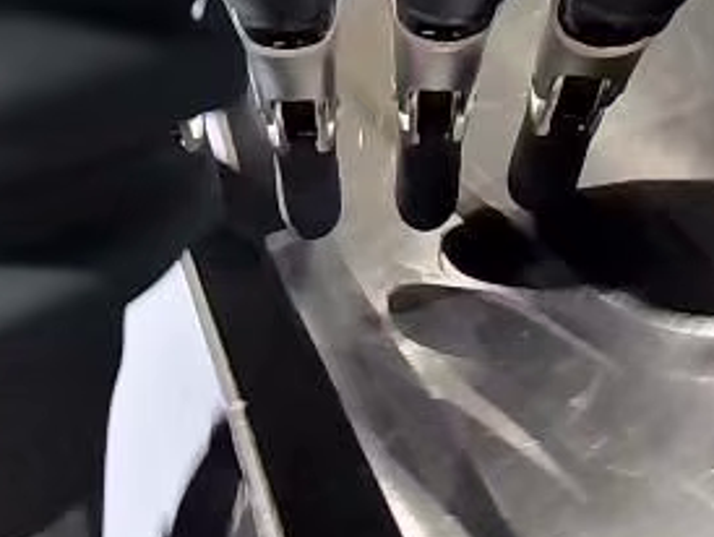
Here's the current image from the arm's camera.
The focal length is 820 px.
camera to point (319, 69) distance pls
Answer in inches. 5.4
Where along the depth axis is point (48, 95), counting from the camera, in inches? 2.0
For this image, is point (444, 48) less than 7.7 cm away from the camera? no
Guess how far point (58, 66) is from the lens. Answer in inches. 2.0
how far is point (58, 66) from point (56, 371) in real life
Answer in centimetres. 2.2
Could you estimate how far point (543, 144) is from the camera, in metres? 0.150
